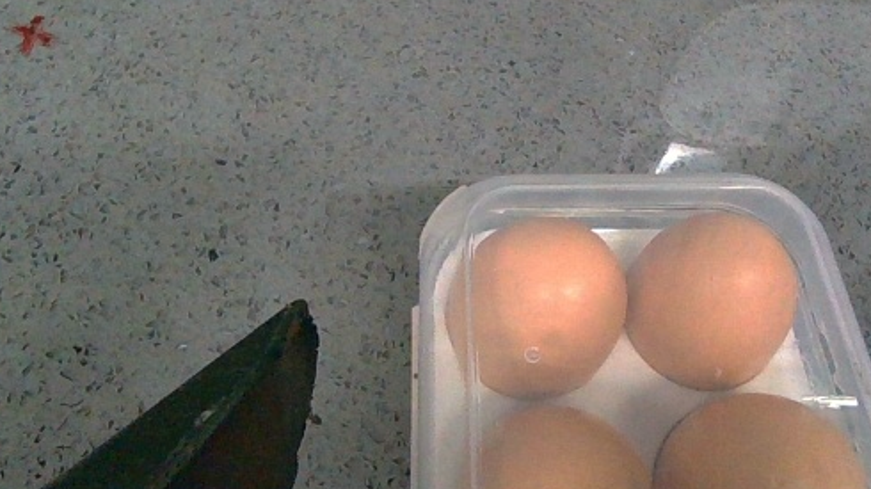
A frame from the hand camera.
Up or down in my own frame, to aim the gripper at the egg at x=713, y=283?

Down

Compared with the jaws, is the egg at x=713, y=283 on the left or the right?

Right

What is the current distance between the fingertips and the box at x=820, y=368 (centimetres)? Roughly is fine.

~8 cm

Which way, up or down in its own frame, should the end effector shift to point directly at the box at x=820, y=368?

Down

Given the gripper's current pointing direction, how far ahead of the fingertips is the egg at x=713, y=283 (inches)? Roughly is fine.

~2 in

